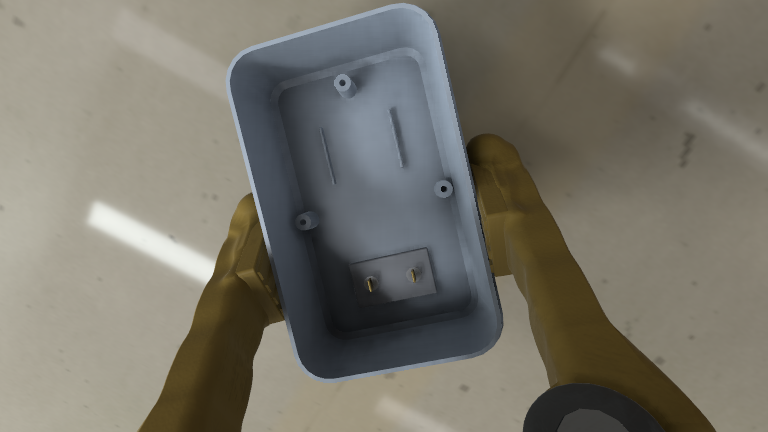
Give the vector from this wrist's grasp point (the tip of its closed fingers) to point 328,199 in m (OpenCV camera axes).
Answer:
(-0.016, -0.001, -0.001)

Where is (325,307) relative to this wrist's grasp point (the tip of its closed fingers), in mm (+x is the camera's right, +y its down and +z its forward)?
(-18, 37, 2)

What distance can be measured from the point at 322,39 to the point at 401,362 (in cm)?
9.5

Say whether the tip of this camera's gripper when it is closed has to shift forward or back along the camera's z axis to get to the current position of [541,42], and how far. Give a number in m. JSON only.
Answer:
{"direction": "forward", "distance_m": 0.026}

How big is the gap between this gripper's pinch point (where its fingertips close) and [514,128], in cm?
7.9

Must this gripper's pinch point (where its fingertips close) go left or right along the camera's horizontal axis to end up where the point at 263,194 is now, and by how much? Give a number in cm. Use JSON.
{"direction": "left", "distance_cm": 3.3}

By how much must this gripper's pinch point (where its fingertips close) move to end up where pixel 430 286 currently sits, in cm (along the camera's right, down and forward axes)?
(1.9, 2.9, -0.4)

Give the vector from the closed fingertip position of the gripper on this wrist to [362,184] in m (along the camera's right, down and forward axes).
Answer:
(-0.005, -0.006, -0.002)

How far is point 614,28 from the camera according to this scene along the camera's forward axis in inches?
6.24

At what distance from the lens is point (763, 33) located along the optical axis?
155 mm

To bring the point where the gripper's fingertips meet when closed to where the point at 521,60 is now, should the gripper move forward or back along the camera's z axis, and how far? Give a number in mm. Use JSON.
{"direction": "forward", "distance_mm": 29}

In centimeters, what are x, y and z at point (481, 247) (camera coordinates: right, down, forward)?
(2.6, 0.9, 10.5)

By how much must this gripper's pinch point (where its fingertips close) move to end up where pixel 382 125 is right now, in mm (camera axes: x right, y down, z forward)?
(2, -26, -5)

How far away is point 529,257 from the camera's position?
84 mm

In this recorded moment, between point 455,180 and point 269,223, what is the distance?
0.191ft

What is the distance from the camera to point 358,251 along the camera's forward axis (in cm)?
13.5

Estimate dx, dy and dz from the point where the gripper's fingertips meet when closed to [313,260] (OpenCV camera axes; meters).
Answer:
(-0.022, 0.021, 0.001)

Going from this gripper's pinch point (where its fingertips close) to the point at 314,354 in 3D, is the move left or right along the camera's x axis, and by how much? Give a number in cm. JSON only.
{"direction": "left", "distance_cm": 1.9}

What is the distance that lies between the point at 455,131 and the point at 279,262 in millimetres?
63

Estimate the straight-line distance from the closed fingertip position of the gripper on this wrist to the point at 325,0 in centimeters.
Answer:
9.2
